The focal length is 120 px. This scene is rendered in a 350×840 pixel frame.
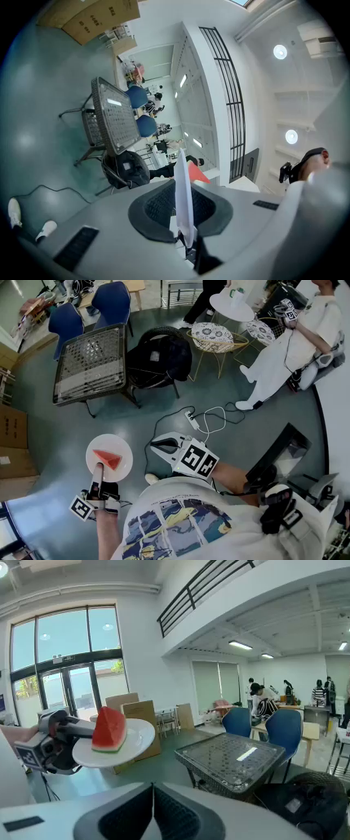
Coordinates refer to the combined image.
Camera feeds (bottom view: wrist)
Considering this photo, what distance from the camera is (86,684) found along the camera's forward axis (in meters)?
3.07

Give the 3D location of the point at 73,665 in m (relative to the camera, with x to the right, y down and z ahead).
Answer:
(-2.823, -1.118, 2.868)

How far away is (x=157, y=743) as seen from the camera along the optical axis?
7.307ft

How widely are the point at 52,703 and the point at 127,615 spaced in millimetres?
3526

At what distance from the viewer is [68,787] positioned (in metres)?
1.18

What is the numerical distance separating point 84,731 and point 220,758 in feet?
2.72

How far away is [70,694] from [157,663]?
2.81 meters

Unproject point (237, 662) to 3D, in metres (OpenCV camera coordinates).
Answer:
(3.188, -1.962, 6.143)

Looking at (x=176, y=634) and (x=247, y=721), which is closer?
(x=247, y=721)

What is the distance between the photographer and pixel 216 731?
149.23 inches

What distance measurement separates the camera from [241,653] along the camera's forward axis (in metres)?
5.42

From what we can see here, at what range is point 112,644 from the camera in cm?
347.2

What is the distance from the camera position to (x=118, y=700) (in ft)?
8.10

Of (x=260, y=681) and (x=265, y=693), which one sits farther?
(x=260, y=681)

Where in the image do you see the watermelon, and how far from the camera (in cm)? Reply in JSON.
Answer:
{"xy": [110, 730], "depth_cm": 16.8}

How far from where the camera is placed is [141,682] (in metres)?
3.67

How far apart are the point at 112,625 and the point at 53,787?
4501mm

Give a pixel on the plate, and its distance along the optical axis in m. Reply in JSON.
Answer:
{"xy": [133, 743], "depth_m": 0.176}

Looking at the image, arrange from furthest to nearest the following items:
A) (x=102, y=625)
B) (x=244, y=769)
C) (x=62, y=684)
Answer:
(x=102, y=625) > (x=62, y=684) > (x=244, y=769)
